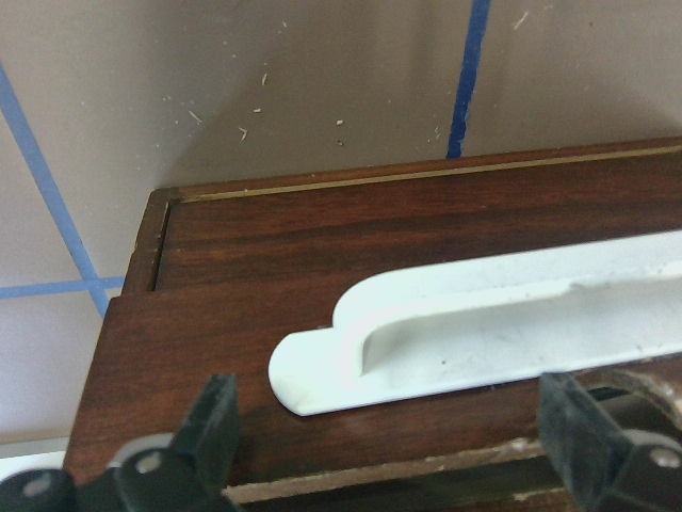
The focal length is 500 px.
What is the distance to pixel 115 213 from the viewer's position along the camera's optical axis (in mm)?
300

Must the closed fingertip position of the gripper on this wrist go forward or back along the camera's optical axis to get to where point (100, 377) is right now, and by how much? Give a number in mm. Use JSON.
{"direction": "forward", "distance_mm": 19}

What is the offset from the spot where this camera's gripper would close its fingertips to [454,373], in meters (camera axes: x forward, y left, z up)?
(0.007, -0.024, -0.001)

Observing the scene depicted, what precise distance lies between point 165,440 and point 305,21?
203mm

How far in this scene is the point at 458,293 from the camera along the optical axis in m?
0.159

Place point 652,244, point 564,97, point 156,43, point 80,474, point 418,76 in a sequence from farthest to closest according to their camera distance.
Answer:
1. point 564,97
2. point 418,76
3. point 156,43
4. point 652,244
5. point 80,474

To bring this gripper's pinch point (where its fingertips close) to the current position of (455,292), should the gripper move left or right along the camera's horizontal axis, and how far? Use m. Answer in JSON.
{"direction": "right", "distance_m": 0.022}

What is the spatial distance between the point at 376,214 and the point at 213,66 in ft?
0.369

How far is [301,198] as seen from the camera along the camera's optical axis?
281mm

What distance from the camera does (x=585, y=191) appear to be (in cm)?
28.0

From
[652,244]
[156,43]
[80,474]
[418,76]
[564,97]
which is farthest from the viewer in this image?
[564,97]

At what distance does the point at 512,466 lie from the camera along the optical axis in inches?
6.25

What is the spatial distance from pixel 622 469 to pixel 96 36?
0.263 metres

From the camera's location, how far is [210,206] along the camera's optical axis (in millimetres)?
277

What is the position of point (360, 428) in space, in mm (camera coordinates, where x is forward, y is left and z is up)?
(160, -4, -56)

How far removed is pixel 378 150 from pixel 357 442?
185mm

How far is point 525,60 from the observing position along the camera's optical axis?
10.72 inches

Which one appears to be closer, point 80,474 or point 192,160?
point 80,474

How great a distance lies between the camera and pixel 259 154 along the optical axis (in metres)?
0.287

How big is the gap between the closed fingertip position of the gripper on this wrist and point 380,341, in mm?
13

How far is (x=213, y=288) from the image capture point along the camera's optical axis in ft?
0.700

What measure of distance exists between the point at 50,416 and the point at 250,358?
340 mm

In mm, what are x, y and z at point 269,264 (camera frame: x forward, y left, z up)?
(242, 39, -4)

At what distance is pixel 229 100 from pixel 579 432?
0.225 m

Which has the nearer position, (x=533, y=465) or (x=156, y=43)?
(x=533, y=465)

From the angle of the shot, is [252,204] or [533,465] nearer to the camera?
[533,465]

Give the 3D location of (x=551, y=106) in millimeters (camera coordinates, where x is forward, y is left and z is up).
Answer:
(293, -119, 88)
